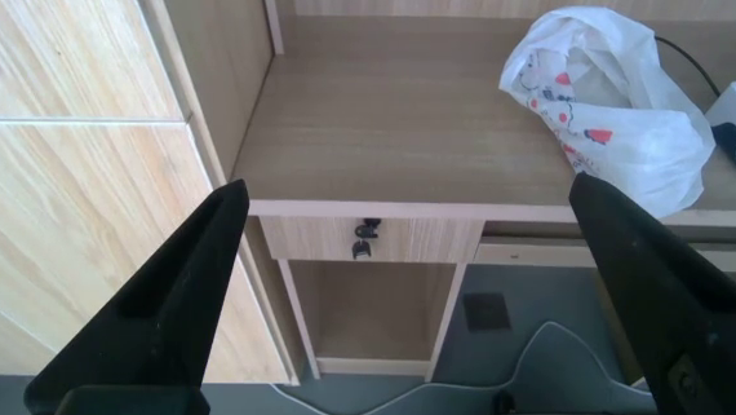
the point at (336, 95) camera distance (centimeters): 64
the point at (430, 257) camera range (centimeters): 60
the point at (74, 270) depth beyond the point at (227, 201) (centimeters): 51
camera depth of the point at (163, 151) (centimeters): 44
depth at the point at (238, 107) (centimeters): 54
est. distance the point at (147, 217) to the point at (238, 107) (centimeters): 18
